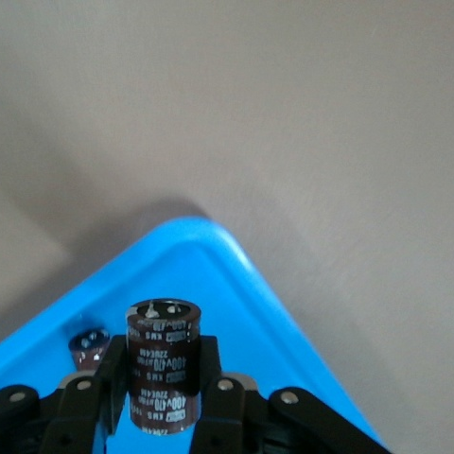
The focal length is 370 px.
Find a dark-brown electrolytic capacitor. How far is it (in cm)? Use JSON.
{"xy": [162, 359], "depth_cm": 13.8}
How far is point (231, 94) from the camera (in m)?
0.239
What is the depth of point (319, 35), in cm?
23.4
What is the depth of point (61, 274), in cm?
26.2
